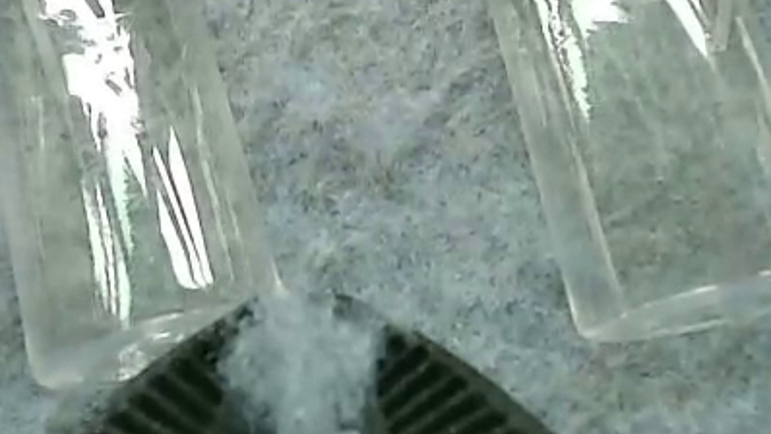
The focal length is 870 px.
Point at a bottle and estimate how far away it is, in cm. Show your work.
Location: (686, 216)
Edges: (510, 73), (744, 3)
Size in pixels = √((744 − 510)² + (73 − 3)²) = 244 px
Actual size ≈ 4.8 cm
Distance = focal length × actual size / size in pixels = 870 × 4.8 / 244 = 17.1 cm
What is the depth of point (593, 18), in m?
0.156
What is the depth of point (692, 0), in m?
0.151
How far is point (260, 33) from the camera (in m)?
0.186
